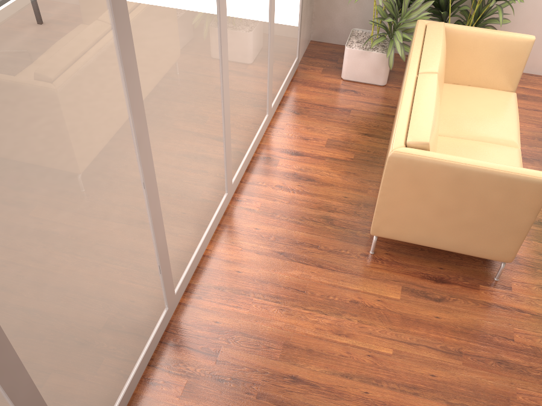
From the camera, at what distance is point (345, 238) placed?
11.5 ft

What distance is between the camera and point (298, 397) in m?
2.64

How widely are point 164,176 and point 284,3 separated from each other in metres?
2.27

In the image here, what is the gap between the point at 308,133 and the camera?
442 cm

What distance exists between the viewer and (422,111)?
315 centimetres

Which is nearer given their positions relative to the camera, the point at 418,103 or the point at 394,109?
the point at 418,103

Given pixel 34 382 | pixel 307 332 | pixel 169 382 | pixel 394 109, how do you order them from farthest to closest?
1. pixel 394 109
2. pixel 307 332
3. pixel 169 382
4. pixel 34 382

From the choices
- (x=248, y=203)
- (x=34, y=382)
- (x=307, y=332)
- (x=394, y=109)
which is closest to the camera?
(x=34, y=382)

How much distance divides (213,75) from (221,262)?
1.12m

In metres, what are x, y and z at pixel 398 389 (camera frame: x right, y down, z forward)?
(0.66, 0.97, 2.69)

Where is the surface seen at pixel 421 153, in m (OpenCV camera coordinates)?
(0.80, -0.26, 2.89)

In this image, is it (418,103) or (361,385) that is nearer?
(361,385)

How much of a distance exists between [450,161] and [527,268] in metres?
1.06

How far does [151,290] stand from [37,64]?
4.52 feet

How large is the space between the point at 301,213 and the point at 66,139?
2183 millimetres

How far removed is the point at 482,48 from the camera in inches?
162

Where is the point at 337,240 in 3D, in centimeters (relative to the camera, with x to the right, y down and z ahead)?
(44, 25, 350)

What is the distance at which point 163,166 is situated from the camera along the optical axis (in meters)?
2.49

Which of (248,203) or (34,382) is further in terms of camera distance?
(248,203)

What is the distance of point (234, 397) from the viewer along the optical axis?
8.64 feet

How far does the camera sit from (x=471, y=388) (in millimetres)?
2706

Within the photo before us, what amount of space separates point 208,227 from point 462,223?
153cm

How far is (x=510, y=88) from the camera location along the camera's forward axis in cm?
421
